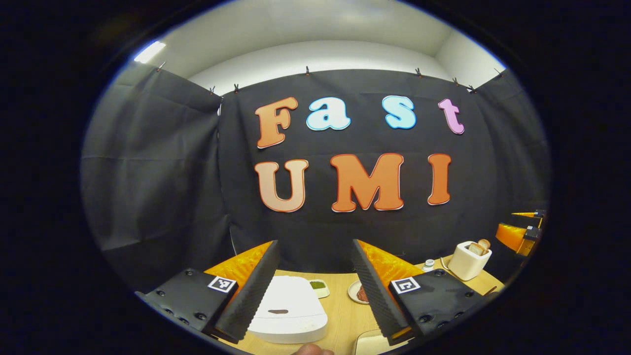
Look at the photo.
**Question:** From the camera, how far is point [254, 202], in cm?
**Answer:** about 91.7 cm

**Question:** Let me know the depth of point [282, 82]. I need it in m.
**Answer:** about 0.888 m

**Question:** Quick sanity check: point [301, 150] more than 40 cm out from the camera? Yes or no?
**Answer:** yes

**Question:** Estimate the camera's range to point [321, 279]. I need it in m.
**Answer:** about 0.649 m

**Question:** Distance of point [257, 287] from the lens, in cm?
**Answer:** about 7.5 cm

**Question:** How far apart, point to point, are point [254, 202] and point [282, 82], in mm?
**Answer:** about 939 mm

